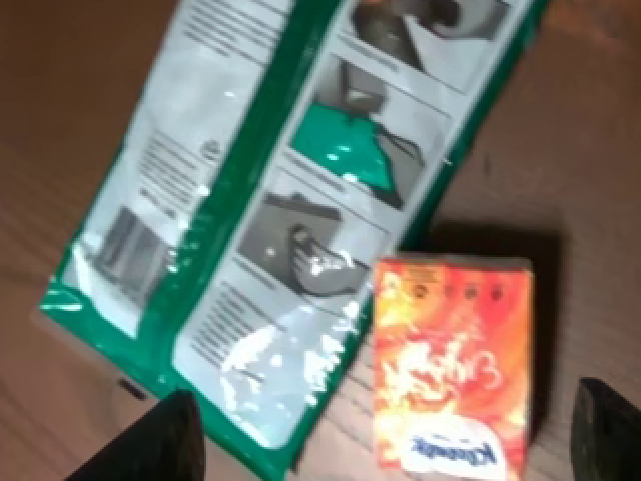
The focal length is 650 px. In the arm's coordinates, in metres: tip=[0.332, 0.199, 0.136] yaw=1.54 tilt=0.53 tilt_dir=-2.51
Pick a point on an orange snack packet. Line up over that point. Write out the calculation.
Orange snack packet: at (453, 303)
Going straight down, the gripper lands at: (504, 307)
Offset right in the image ≈ -0.016 m
Offset up in the image ≈ 0.001 m
Image right, in the arm's axes = (cos(yaw), sin(yaw)) = (cos(1.54), sin(1.54)) = (0.031, 1.000)
Image up, in the arm's axes = (-sin(yaw), cos(yaw)) = (-1.000, 0.031)
Move = offset right * image right + offset up * image up = -0.016 * (0.031, 1.000) + 0.001 * (-1.000, 0.031) = (-0.001, -0.016) m
Goal = tip + move = (0.332, 0.199) + (-0.001, -0.016) = (0.331, 0.183) m
Distance to move = sqrt((-0.001)^2 + (-0.016)^2) = 0.016 m
Lined up before moving (within 0.02 m)? 0.016 < 0.02, so yes
